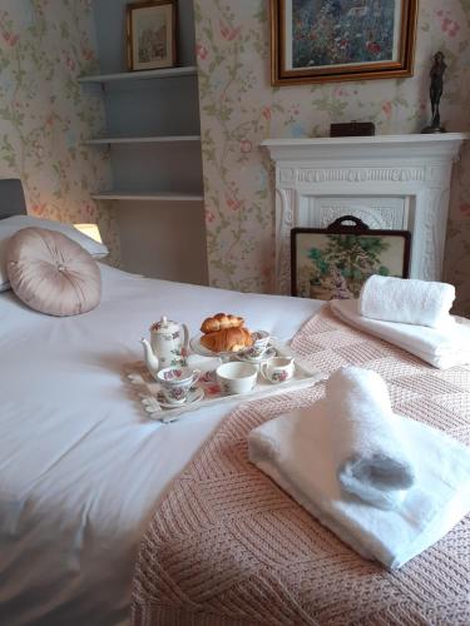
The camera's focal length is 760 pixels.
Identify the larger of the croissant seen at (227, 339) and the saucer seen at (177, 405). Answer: The croissant, in real size.
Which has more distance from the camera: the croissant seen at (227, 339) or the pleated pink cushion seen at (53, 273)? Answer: I think the pleated pink cushion.
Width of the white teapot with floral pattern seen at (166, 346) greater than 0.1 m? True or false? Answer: true
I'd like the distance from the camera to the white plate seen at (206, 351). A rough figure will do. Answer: Depth: 2.2 m.
